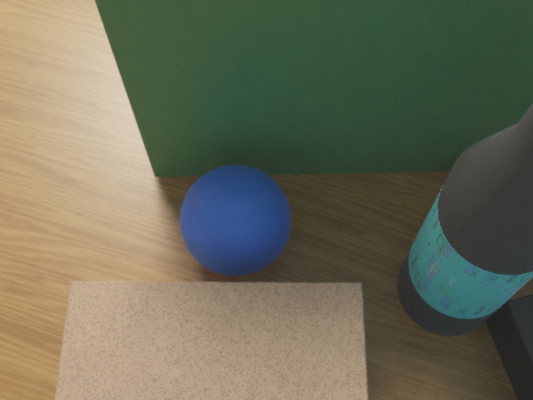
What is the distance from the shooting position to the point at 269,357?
1.128 ft

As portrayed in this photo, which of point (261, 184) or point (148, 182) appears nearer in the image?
point (261, 184)

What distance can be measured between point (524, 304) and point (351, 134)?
0.454 feet

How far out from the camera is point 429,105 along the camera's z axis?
0.386 metres

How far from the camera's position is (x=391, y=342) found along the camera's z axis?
1.354 ft

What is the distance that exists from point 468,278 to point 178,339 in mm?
147

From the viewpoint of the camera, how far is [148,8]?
0.309m

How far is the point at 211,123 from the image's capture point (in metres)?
0.400

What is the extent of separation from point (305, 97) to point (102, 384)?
0.184 m

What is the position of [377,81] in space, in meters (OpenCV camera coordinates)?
(0.059, -0.063, 0.364)

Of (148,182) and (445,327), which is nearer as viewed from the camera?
(445,327)

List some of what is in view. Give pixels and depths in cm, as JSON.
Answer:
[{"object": "ball", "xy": [235, 220], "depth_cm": 37.8}]

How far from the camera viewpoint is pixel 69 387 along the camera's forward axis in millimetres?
338

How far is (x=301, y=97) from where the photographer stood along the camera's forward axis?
376mm

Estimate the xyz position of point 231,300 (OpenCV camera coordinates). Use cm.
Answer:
(-1.8, 5.3, 35.7)

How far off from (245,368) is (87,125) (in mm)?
225

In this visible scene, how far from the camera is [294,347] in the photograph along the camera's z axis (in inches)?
13.63
